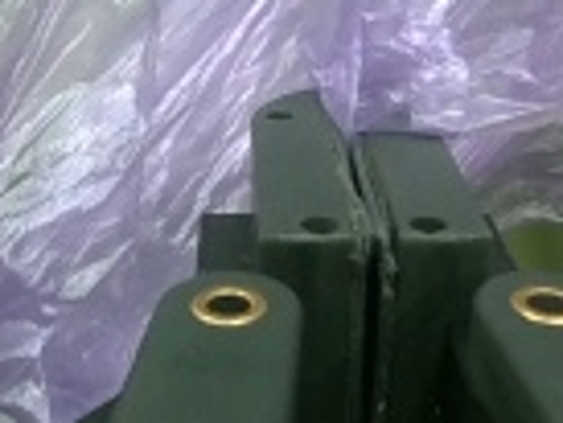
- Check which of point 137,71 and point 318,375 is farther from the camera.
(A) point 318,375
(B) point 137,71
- (B) point 137,71
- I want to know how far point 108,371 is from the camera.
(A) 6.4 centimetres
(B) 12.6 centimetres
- (B) 12.6 centimetres
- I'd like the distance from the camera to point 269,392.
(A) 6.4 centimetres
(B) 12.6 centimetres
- (A) 6.4 centimetres
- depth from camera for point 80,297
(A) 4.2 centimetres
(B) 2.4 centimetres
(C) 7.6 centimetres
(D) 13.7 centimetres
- (D) 13.7 centimetres
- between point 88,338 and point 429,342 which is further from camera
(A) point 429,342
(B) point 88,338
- (B) point 88,338
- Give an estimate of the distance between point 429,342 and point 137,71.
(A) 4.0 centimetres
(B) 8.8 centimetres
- (B) 8.8 centimetres
